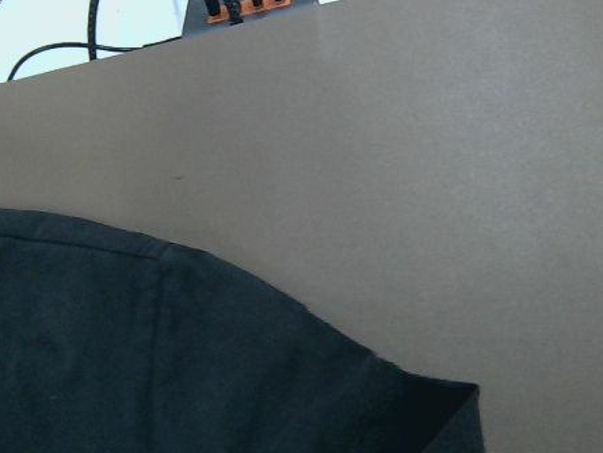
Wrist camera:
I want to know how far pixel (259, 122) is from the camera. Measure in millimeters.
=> 312 mm
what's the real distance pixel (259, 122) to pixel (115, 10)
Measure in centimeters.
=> 25.3 cm
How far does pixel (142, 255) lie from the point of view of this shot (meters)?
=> 0.297 m
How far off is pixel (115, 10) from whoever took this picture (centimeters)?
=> 49.8 cm
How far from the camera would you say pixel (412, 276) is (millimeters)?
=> 268 mm
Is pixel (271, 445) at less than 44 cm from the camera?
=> yes
